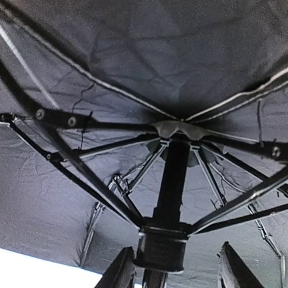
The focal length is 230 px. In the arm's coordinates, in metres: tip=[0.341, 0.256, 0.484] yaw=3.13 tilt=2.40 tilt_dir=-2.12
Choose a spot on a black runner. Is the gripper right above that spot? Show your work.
Black runner: at (161, 245)
Going straight down, the gripper lands at: (177, 256)
Error right in the image ≈ -0.004 m
Error up in the image ≈ -0.003 m
Image right, in the arm's axes = (cos(yaw), sin(yaw)) = (cos(3.13), sin(3.13)) = (-1.000, 0.012)
Image up, in the arm's axes = (-sin(yaw), cos(yaw)) = (-0.012, -1.000)
Move = error right · image right + error up · image up = -0.004 · (-1.000, 0.012) + (-0.003) · (-0.012, -1.000) = (0.004, 0.003) m
Target = tip + move = (0.341, 0.256) + (0.004, 0.003) = (0.345, 0.259) m
Distance to move = √(0.004² + 0.003²) = 0.005 m
Lined up (within 0.02 m)? 0.005 < 0.02, so yes
